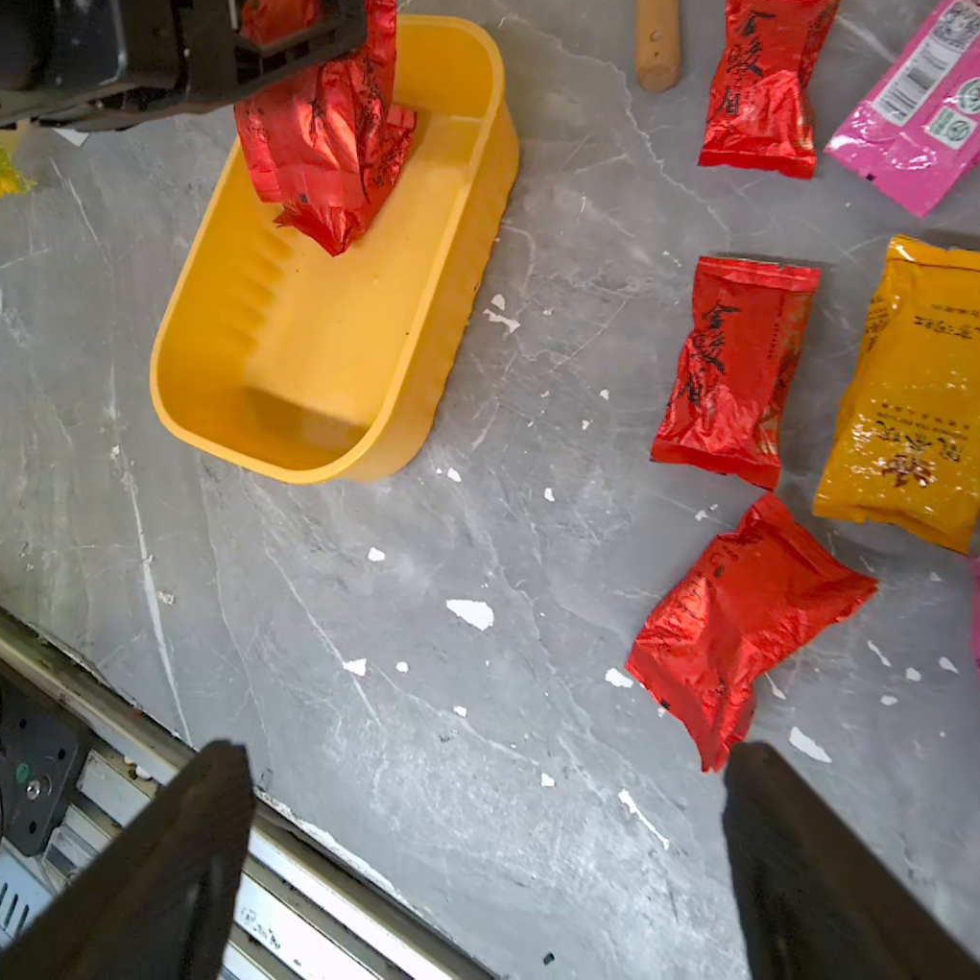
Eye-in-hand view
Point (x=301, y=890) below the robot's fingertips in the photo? yes
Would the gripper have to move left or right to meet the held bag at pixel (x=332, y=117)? left
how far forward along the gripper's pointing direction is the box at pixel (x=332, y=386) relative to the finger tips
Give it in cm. approx. 29.1 centimeters
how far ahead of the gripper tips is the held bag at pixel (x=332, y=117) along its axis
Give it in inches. approx. 7.3 inches
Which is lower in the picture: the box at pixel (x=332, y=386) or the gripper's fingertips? the gripper's fingertips
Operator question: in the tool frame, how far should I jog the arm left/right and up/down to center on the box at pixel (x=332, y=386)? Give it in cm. left: 8.6 centimeters, down: 7.6 centimeters
